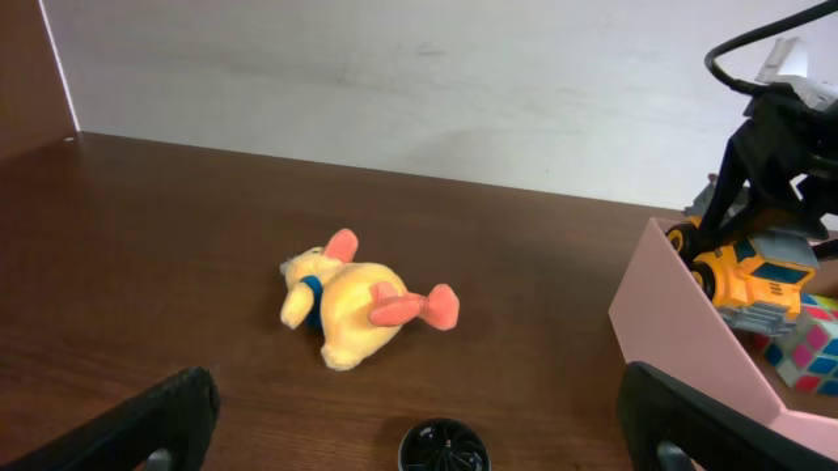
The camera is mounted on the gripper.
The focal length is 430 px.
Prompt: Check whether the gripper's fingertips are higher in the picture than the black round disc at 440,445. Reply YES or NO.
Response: YES

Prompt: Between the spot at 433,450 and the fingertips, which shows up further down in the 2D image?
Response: the spot at 433,450

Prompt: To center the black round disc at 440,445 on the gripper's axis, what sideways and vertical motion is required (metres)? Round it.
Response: 0.01 metres right, 0.14 metres down

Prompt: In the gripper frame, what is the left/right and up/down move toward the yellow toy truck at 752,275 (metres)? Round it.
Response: 0.22 metres right, 0.07 metres down

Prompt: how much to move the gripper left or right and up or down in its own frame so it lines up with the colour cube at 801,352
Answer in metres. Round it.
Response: 0.30 metres right, 0.15 metres down

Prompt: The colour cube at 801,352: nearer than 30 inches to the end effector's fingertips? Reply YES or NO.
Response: YES

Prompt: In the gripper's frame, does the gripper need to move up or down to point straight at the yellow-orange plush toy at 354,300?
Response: down

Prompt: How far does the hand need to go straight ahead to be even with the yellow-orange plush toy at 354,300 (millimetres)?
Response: 177 millimetres

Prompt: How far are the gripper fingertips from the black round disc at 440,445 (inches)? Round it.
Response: 7 inches

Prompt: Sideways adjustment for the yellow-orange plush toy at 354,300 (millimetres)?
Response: 44 millimetres left

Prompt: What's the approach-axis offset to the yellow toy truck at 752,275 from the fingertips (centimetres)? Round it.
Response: 16 centimetres

